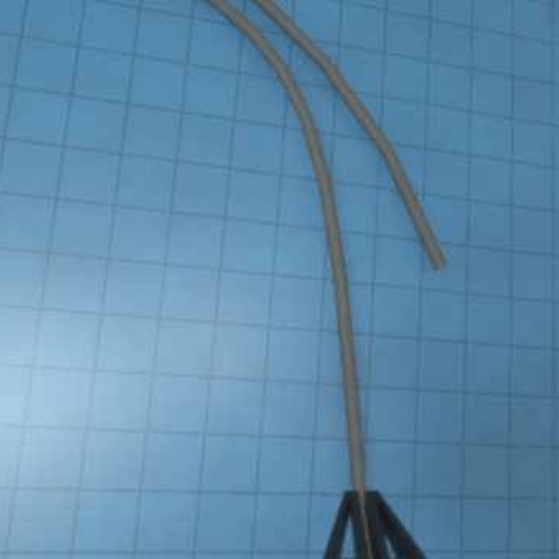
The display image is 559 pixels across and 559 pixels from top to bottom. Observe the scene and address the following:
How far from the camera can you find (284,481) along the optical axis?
0.212 meters

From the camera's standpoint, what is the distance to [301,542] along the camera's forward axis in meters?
0.209

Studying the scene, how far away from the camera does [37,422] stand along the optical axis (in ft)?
0.670

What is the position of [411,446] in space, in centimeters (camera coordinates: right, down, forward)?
(6.0, 7.5, 22.1)

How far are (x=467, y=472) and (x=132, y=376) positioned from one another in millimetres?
154

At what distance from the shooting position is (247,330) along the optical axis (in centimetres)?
22.0

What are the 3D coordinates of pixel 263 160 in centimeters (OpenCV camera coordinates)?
(-0.7, -5.5, 23.3)

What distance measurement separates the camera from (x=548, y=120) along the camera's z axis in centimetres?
25.6

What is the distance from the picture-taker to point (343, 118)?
0.792 ft

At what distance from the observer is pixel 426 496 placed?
0.716ft

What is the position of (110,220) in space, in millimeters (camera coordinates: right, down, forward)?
(-71, -25, 220)

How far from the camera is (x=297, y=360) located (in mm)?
221

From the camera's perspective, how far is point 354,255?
0.231 meters
